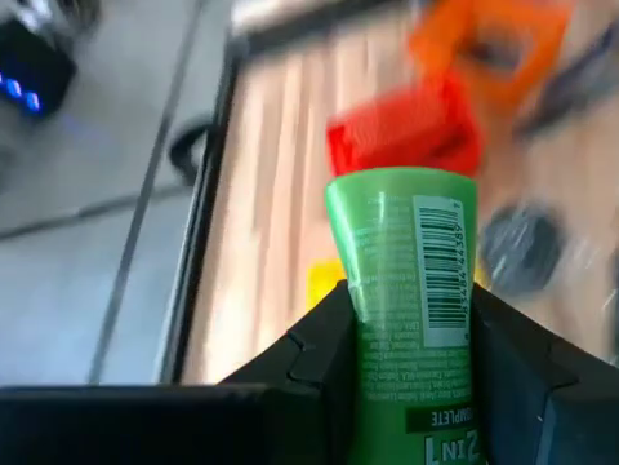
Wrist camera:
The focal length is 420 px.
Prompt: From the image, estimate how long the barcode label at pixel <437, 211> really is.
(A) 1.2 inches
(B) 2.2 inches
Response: (A) 1.2 inches

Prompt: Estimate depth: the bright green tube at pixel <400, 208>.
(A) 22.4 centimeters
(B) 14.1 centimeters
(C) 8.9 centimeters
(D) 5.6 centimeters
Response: (C) 8.9 centimeters

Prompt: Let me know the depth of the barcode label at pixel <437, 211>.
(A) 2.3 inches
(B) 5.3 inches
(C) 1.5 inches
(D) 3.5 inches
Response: (D) 3.5 inches

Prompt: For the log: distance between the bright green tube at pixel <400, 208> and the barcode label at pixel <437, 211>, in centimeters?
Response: 0.8 centimeters

